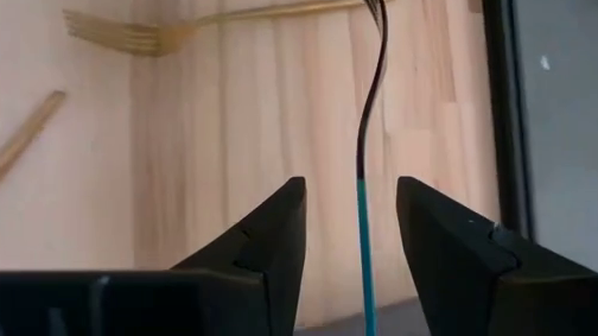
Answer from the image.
1. Toward the gold handle at [8, 153]: must the gold fork at [140, 39] shift left or right in the frame?
Left.
2. As the frame is displayed, does the gold handle at [8, 153] sit down or up from the gold fork at [140, 39]?
Down.
